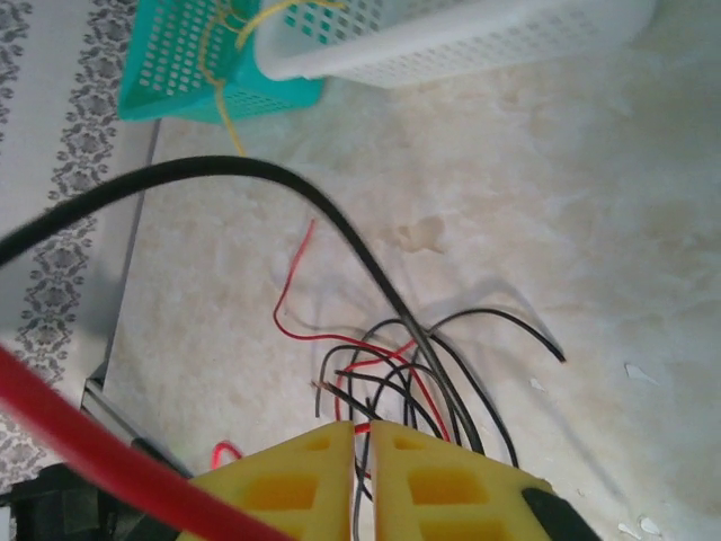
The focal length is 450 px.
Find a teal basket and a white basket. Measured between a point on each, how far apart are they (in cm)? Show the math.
Teal basket: pixel (163, 83), depth ≈ 51.1 cm
White basket: pixel (386, 44), depth ≈ 23.0 cm
Offset across the image ≈ 26.3 cm
Depth offset = 51.1 - 23.0 = 28.1 cm
Total distance = √(offset across the image² + depth offset²) = √(26.3² + 28.1²) = 38.5 cm
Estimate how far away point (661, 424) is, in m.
0.215
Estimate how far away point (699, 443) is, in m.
0.204
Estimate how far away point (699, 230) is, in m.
0.216
